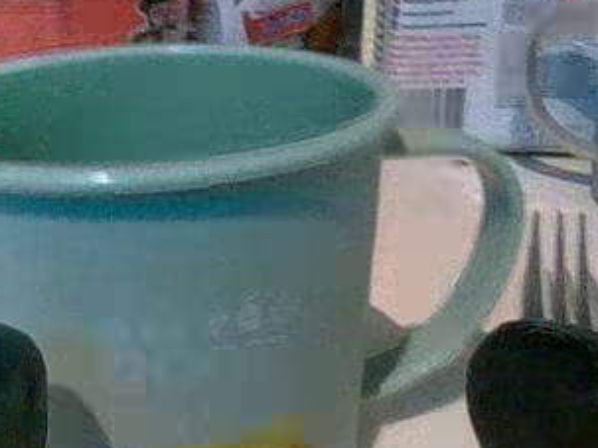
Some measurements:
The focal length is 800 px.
[request] What distance is the green mug located at <168, 308> from the camera at in centimetres?
[reply] The camera depth at the green mug located at <168, 308> is 10.6 cm.
[request] Which one's further back, the fork located at <585, 283> or the spot at <269, 198>?
[reply] Given the fork located at <585, 283> and the spot at <269, 198>, the farther one from the lens is the fork located at <585, 283>.
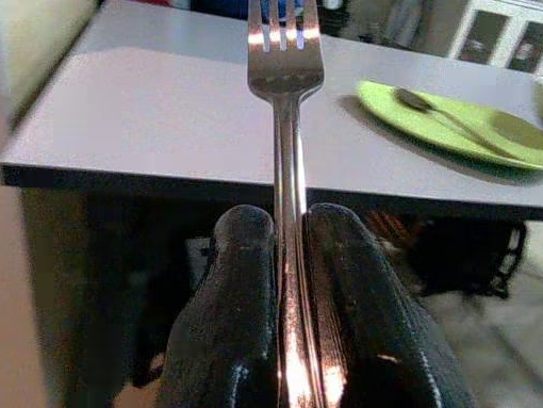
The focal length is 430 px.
[request] What distance is the fork located at <281, 77> from the camera at in centimetres?
[reply] The camera depth at the fork located at <281, 77> is 13.0 cm.
[request] Which one's further back, the spot at <523, 152> or the spot at <104, 87>?
[reply] Given the spot at <523, 152> and the spot at <104, 87>, the farther one from the lens is the spot at <523, 152>.
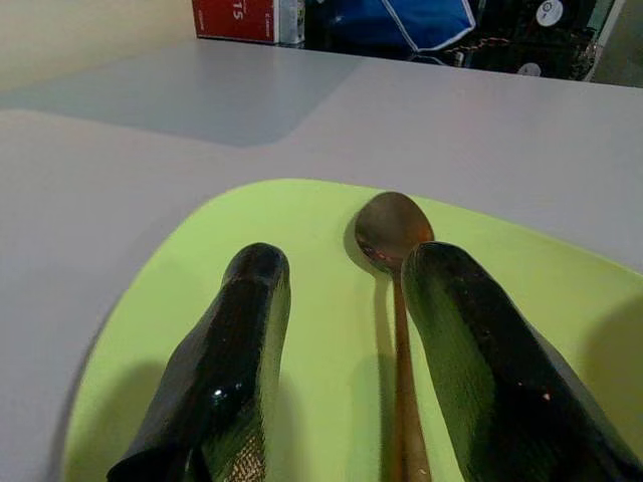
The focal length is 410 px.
[request] What distance is the spot at <294, 428> from the camera at in centimetres?
[reply] The camera depth at the spot at <294, 428> is 11.8 cm.
[request] Which one's further back, the spot at <402, 54> or the spot at <170, 243>?
[reply] Given the spot at <402, 54> and the spot at <170, 243>, the farther one from the lens is the spot at <402, 54>.
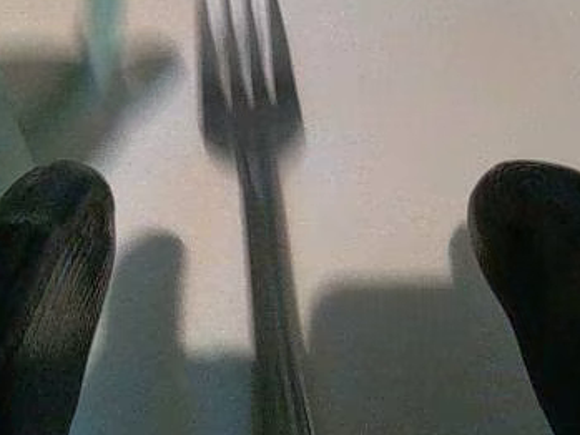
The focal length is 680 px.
[request] What distance is the spot at <25, 304> from the camera at in centimetres?
[reply] The camera depth at the spot at <25, 304> is 6.7 cm.
[request] Which one's further back, the spot at <168, 181> or the spot at <303, 50>?
[reply] Given the spot at <168, 181> and the spot at <303, 50>, the farther one from the lens is the spot at <303, 50>.
